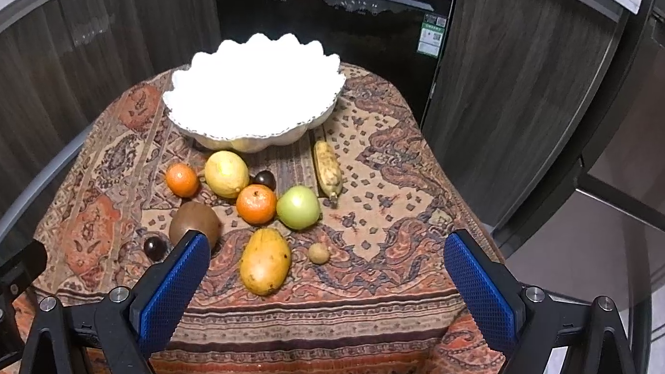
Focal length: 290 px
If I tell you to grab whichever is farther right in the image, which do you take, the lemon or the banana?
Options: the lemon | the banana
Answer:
the banana
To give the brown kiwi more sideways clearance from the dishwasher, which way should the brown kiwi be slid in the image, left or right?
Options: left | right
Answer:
left
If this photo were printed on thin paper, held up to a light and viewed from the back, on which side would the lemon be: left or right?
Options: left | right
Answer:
right
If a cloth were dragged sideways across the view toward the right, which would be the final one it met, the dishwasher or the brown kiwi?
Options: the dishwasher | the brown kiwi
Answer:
the dishwasher
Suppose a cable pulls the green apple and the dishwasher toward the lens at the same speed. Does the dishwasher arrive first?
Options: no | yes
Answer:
no
